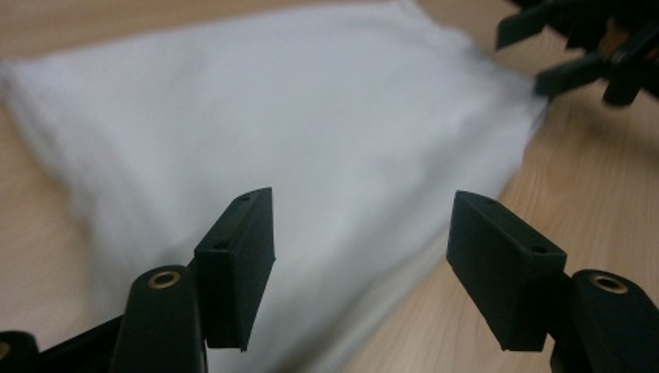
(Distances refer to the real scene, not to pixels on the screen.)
Prompt: From the spot at (x=484, y=219), how far is the spot at (x=66, y=266)?
Response: Roughly 14 centimeters.

Prompt: From the spot at (x=249, y=240), how far is the spot at (x=599, y=30)?
Response: Roughly 33 centimeters.

Prompt: From the spot at (x=622, y=48), how far is the spot at (x=160, y=25)?
Response: Roughly 31 centimeters.

Prompt: From where this photo was taken, how far away is the spot at (x=599, y=30)?
Response: The camera is 26 centimeters from the spot at (x=599, y=30).

Prompt: Find the depth of the spot at (x=160, y=25).
Response: Depth: 22 centimeters.

Prompt: Along the viewing direction, how far away is the spot at (x=66, y=266)?
Response: Depth: 12 centimeters.

Prompt: From the camera, how far is the spot at (x=622, y=48)?
Response: 23 centimeters.

Prompt: camera to the spot at (x=249, y=240) distance pls
Response: Roughly 8 centimeters from the viewpoint.

